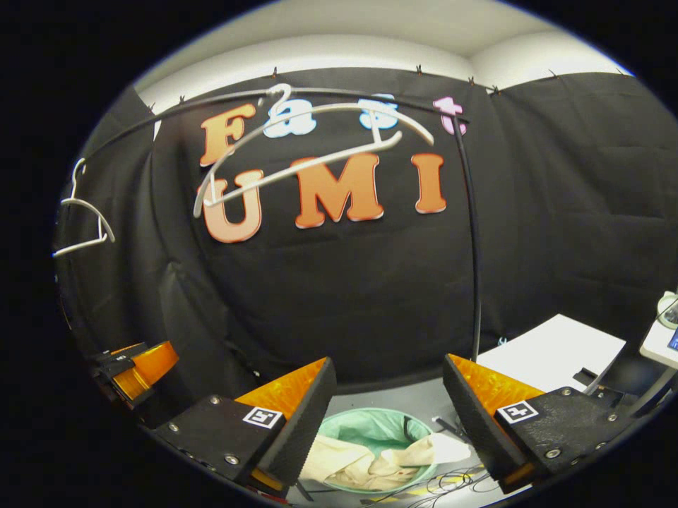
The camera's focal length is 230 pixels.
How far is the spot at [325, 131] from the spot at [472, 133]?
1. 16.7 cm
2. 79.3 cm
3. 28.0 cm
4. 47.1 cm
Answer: 2
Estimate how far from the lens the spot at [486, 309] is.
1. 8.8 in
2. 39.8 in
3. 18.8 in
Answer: 2
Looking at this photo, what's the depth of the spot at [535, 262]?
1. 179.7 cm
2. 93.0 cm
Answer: 2
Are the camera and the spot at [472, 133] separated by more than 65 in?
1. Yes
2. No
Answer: 2
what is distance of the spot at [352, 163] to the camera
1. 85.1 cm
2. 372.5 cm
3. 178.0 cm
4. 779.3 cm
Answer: 1
